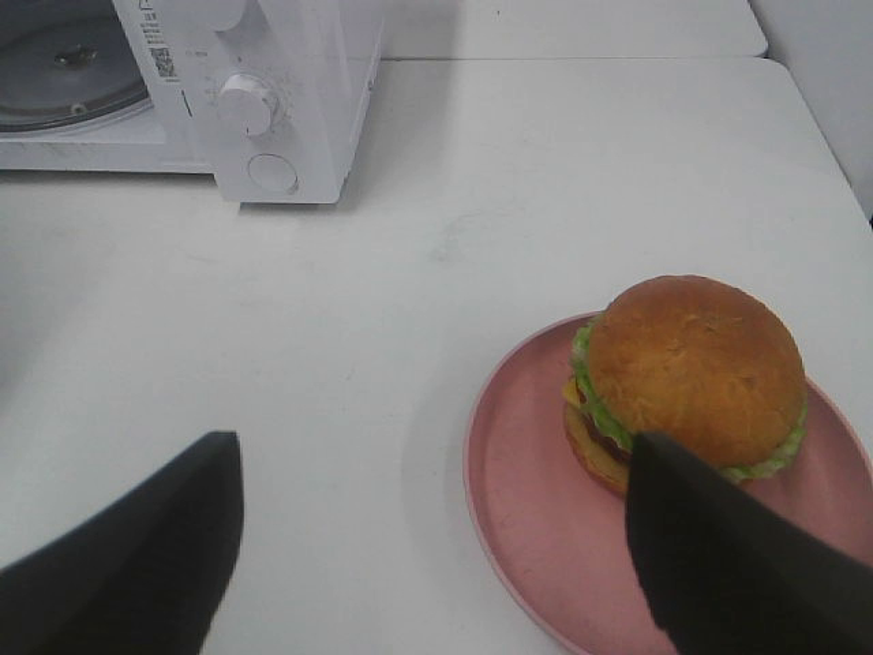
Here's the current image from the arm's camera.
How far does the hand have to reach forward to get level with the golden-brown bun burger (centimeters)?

17.1 cm

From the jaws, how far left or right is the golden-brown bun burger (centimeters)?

11.7 cm to the right

